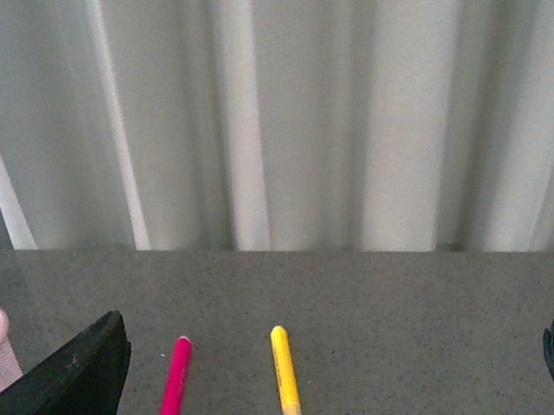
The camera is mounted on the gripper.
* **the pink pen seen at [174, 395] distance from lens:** 43.6cm
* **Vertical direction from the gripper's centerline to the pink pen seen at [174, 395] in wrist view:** down
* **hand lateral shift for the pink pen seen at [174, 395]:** 10.6cm left
